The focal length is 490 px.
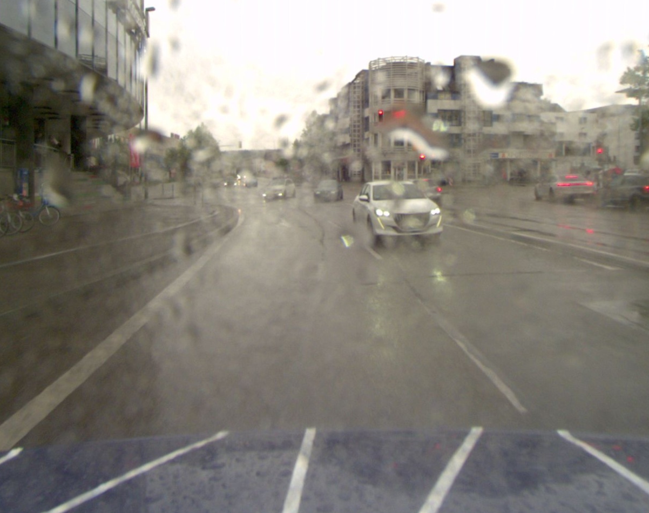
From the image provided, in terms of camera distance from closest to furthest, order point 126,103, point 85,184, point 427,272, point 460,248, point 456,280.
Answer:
point 456,280
point 427,272
point 460,248
point 126,103
point 85,184

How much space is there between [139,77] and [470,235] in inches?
645

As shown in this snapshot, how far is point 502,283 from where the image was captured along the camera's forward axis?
7.83m

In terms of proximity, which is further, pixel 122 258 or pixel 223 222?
pixel 223 222

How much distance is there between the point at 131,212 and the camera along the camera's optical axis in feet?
74.6

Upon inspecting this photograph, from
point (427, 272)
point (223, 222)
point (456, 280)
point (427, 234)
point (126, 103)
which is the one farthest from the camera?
point (126, 103)

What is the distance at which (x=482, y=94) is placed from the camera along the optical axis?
67577 mm

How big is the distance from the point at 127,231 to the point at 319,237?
6.28 meters

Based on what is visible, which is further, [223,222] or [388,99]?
[388,99]

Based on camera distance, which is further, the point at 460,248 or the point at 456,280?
the point at 460,248

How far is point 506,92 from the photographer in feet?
229

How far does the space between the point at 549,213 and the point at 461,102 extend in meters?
52.2

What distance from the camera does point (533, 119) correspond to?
73590 millimetres

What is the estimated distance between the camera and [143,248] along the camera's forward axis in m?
11.8

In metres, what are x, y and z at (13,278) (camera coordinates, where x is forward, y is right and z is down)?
(8.56, -5.42, 0.35)

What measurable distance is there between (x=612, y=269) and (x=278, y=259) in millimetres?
6140

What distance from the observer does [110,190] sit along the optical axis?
82.2ft

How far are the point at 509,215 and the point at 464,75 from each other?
54.9m

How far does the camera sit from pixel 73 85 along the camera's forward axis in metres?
16.4

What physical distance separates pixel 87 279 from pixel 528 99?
7483 centimetres

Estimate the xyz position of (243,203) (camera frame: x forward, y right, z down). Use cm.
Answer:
(3367, -560, -371)

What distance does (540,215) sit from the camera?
20414 mm

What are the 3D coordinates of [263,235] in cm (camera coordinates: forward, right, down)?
(1483, -186, -67)
